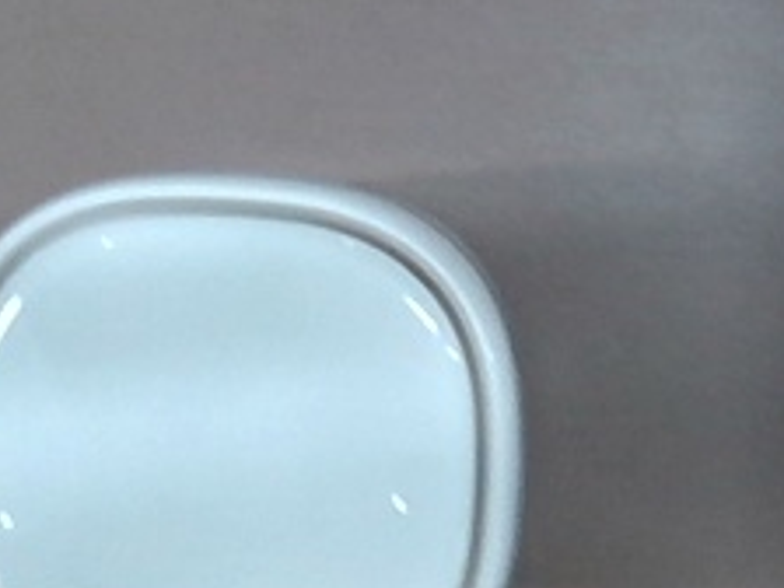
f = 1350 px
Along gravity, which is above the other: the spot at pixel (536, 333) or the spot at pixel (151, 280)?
The spot at pixel (151, 280) is higher.
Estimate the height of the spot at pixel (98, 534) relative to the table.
It's 13.9 cm up.
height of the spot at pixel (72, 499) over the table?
Its height is 13.9 cm.
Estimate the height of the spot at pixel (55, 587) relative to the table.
Its height is 13.9 cm.
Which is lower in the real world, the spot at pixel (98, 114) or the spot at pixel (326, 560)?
It's the spot at pixel (98, 114).
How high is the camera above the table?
It's 43.7 cm up.
